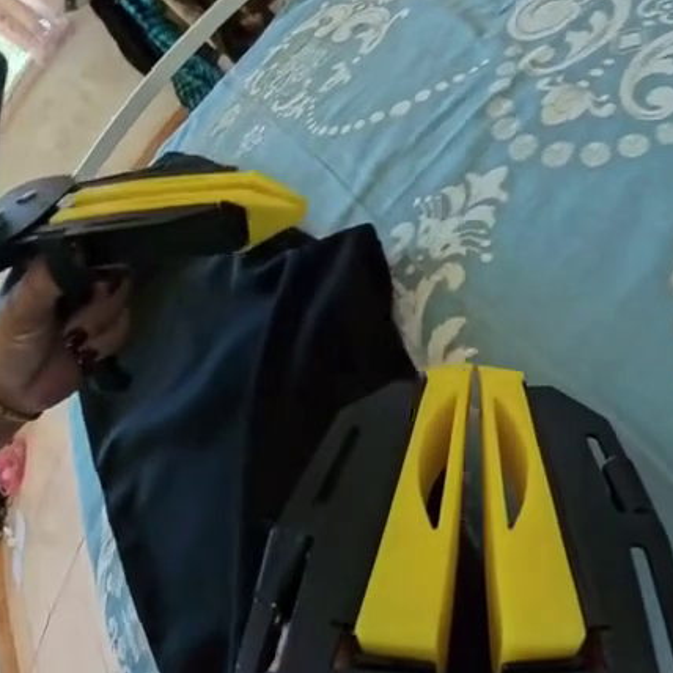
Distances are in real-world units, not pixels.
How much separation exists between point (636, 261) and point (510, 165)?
3.01 inches

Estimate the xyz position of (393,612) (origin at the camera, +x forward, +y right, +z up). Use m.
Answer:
(0.058, 0.007, -0.041)

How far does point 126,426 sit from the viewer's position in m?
0.288

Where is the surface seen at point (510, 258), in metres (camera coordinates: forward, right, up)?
(0.161, 0.066, 0.032)

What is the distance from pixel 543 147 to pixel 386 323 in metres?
0.105

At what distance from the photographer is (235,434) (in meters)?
0.216

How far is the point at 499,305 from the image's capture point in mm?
157

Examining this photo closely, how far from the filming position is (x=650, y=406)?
109mm

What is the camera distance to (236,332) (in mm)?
242

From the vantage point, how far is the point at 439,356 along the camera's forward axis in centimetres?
16.6

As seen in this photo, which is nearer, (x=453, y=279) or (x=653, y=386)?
(x=653, y=386)

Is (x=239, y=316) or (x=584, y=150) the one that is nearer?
(x=584, y=150)

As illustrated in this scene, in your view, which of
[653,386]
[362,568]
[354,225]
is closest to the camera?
[362,568]

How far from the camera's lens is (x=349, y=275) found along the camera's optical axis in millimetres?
192

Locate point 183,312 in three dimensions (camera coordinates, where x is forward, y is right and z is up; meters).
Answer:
(0.287, -0.101, 0.017)

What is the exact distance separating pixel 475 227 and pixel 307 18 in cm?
40.6

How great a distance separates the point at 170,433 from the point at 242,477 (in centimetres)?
7.9

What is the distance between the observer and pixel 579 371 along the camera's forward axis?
12.8 centimetres

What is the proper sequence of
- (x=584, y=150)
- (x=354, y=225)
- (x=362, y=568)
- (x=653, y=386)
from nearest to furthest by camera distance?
(x=362, y=568), (x=653, y=386), (x=584, y=150), (x=354, y=225)

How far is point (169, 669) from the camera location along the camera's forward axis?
19.4cm

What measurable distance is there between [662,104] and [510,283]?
109mm

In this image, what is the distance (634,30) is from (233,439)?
292 mm

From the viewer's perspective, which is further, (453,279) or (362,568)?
(453,279)
